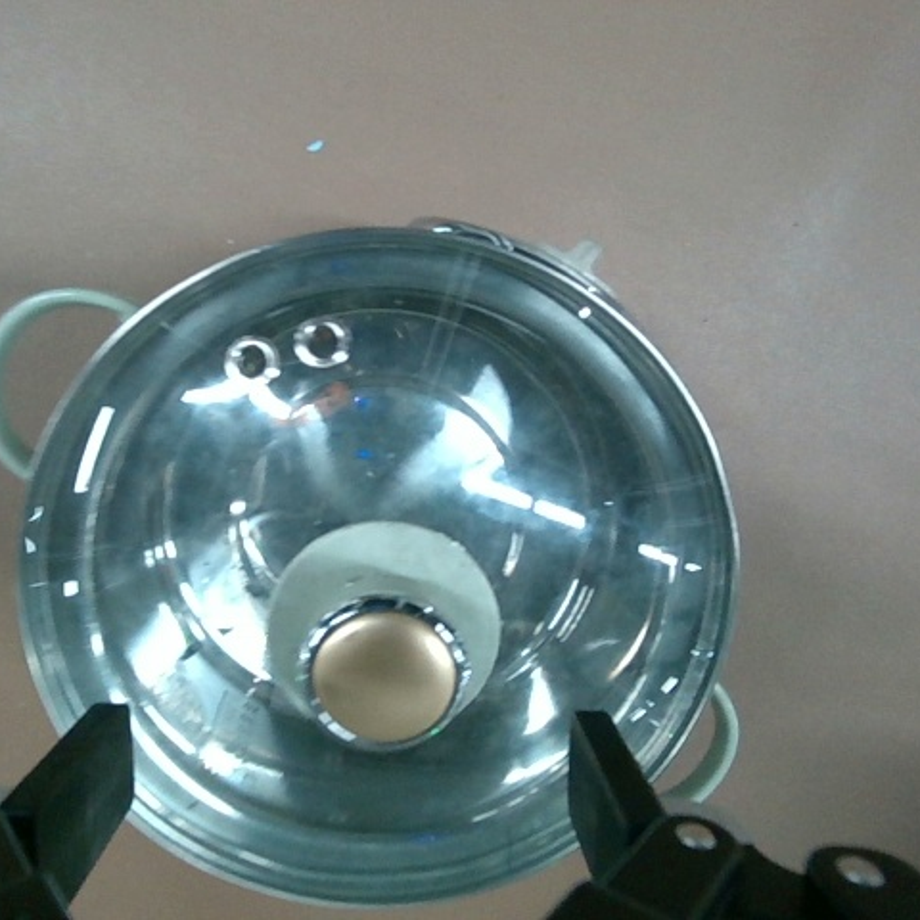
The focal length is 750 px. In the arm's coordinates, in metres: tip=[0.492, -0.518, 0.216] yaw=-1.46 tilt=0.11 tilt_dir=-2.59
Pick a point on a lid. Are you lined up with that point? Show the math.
Lid: pixel (420, 595)
Where the gripper would land: (353, 690)
Gap right in the image ≈ 0.019 m
Gap up in the image ≈ 0.020 m
Image right, in the arm's axes = (cos(yaw), sin(yaw)) = (cos(-1.46), sin(-1.46)) = (0.111, -0.994)
Image up, in the arm's axes = (-sin(yaw), cos(yaw)) = (0.994, 0.111)
Move = gap right * image right + gap up * image up = 0.019 * (0.111, -0.994) + 0.020 * (0.994, 0.111) = (0.022, -0.017) m
Goal = tip + move = (0.492, -0.518) + (0.022, -0.017) = (0.514, -0.535) m
Length of the move = sqrt(0.022^2 + (-0.017)^2) = 0.028 m
Lined up (within 0.02 m)? 0.028 >= 0.02, so no
